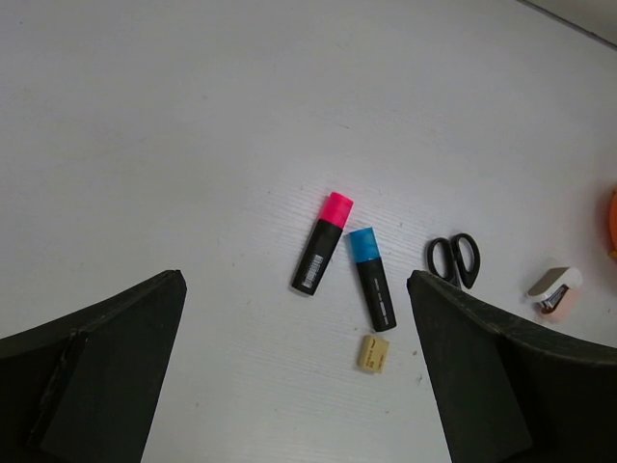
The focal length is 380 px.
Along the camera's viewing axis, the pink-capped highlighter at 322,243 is 368 mm out.
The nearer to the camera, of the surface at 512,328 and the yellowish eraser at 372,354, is the surface at 512,328.
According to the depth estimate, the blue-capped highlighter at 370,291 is 376 mm from the camera.
